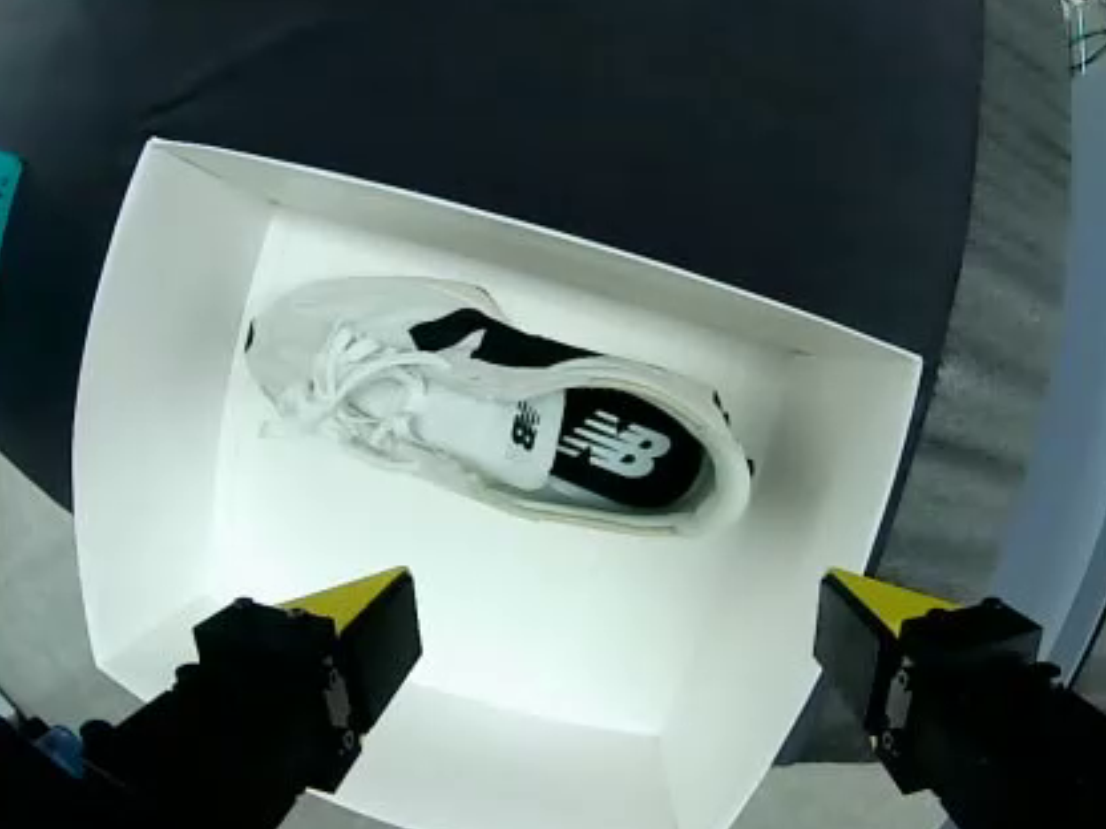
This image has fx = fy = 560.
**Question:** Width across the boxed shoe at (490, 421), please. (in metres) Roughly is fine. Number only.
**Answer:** 0.09

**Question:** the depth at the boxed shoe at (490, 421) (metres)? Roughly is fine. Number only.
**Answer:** 0.26

